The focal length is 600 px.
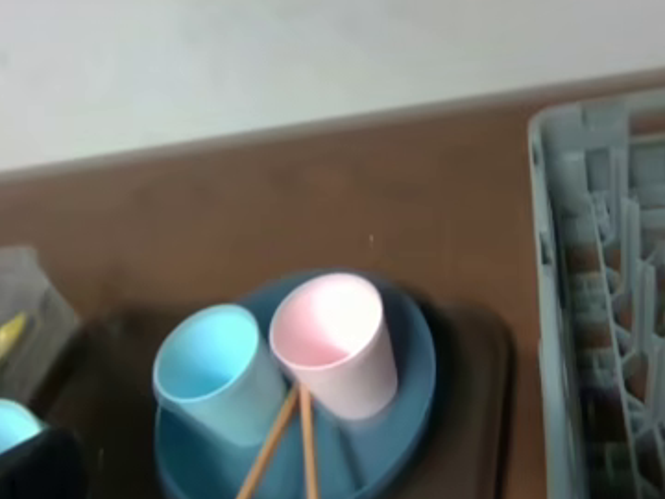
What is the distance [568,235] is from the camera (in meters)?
0.468

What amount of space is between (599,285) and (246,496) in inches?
11.05

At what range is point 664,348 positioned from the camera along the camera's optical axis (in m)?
0.295

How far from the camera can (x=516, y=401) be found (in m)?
0.395

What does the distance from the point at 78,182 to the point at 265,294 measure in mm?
476

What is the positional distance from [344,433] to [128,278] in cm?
33.2

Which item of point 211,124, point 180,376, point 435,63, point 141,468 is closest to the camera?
point 180,376

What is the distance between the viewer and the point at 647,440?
1.102 ft

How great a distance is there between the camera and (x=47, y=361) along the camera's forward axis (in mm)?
561

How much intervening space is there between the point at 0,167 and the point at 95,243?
33.9 centimetres

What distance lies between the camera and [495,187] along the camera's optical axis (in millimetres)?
552

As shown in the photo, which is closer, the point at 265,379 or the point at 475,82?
the point at 265,379

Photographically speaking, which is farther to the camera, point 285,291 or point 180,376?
point 285,291

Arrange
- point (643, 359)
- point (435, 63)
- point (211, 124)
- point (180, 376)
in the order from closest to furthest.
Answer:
point (643, 359) → point (180, 376) → point (435, 63) → point (211, 124)

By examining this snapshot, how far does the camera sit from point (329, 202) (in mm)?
621

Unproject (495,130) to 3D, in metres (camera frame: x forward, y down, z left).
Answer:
(0.611, -0.123, -0.169)

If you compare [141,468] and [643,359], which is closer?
[643,359]

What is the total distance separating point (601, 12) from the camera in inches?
22.25

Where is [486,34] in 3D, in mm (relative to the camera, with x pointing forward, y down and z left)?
(609, -222, -159)

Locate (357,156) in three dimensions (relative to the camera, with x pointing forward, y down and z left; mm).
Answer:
(661, -103, -28)

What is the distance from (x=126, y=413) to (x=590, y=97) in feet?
1.740

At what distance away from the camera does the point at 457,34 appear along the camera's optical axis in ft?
2.025

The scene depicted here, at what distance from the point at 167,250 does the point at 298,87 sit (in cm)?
24.2
